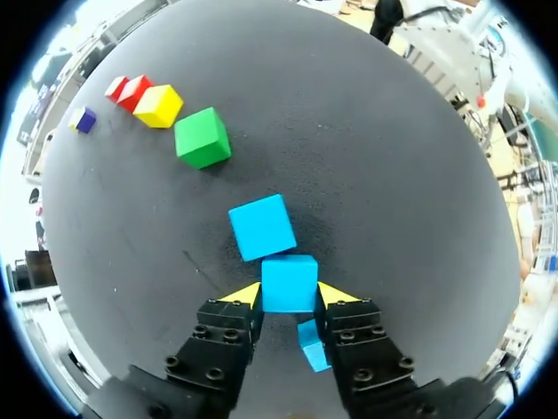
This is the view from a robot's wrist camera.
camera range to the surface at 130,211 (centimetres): 13.8
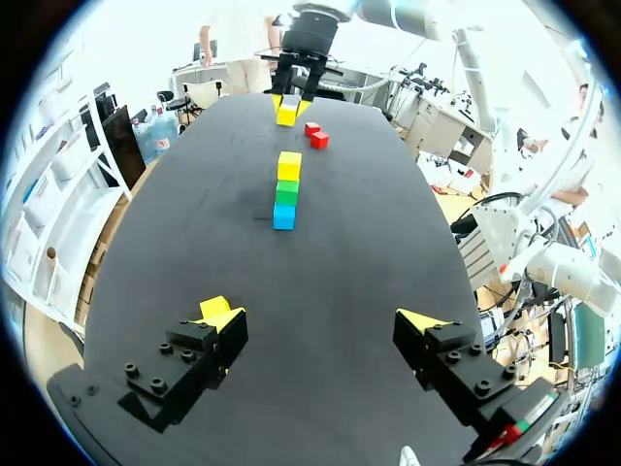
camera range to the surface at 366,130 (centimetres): 57.3
